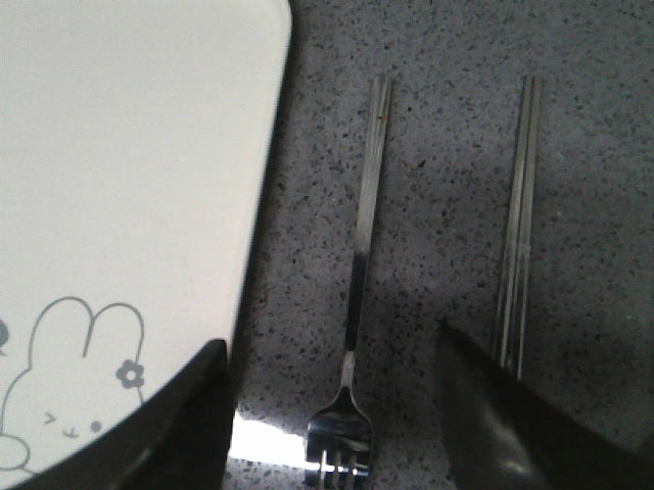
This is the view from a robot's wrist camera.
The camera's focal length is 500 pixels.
1. How far away from the viewer does pixel (551, 196) sit? Round it.
about 0.21 m
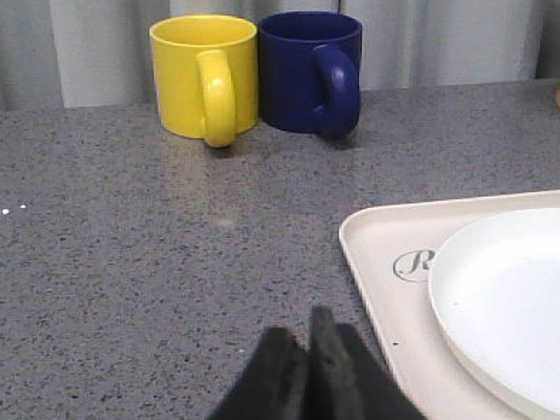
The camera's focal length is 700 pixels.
2. How far away from the viewer does pixel (315, 417) sit? Round it.
about 0.11 m
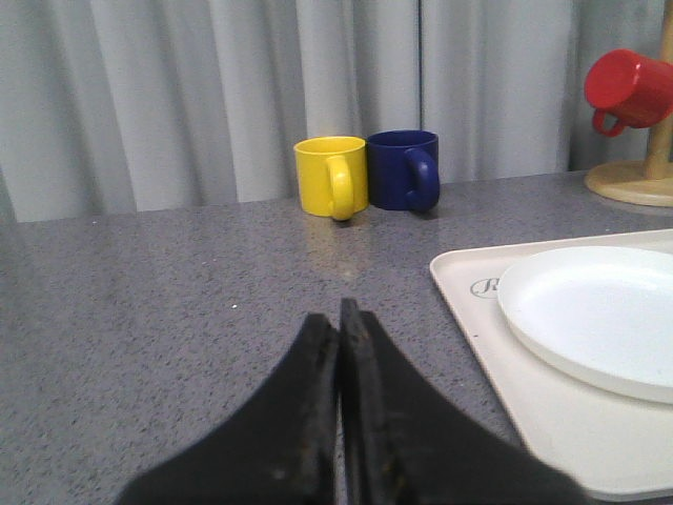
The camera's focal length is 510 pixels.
3. How far away from the viewer does pixel (212, 72) sit? Round it.
about 0.66 m
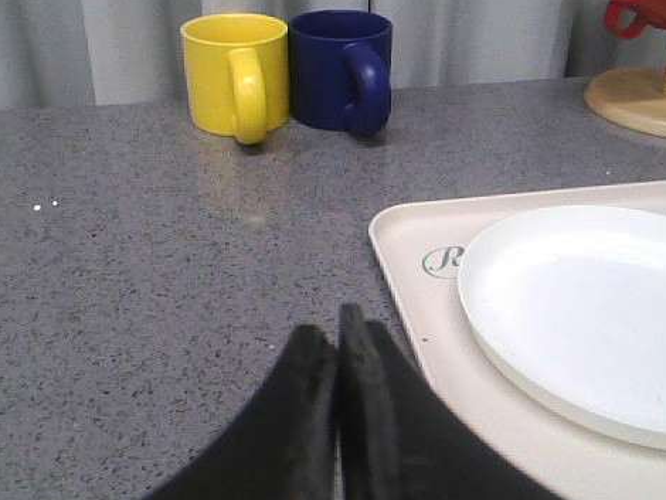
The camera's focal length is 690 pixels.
4. How far away from the viewer does pixel (642, 340) sit? Round it.
about 0.37 m
